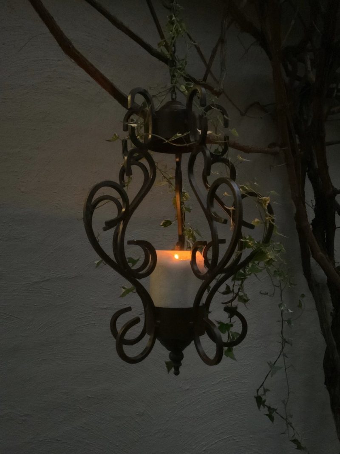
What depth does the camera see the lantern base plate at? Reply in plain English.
I'd say 41.4 in.

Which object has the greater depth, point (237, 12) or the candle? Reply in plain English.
Point (237, 12), by depth.

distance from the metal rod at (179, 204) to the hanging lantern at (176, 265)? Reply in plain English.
I'd say 5.2 in.

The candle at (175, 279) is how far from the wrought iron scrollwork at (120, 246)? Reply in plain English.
approx 4.4 in

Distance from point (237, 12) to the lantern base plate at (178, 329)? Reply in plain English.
About 33.0 in apart.

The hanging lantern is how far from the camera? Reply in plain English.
It's about 42.0 in away.

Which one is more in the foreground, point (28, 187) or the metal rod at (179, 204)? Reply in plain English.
The metal rod at (179, 204), by the look of it.

